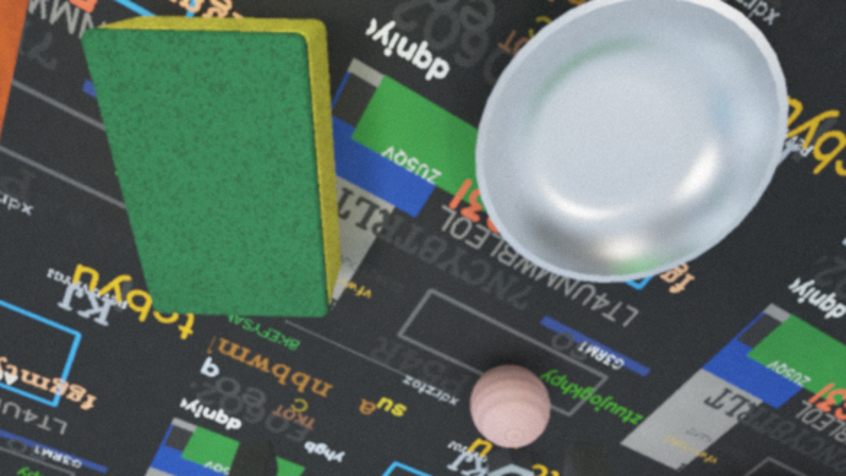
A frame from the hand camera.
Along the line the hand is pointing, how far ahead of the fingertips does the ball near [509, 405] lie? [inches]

3.7 inches forward.

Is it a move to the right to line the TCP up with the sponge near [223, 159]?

no

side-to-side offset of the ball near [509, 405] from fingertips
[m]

0.041 metres right or so.

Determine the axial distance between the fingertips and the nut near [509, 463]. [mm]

Roughly 113 millimetres ahead of the tips.

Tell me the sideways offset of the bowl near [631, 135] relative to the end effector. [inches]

From here, 3.4 inches right.

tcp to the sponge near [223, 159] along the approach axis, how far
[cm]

Roughly 9.1 centimetres.

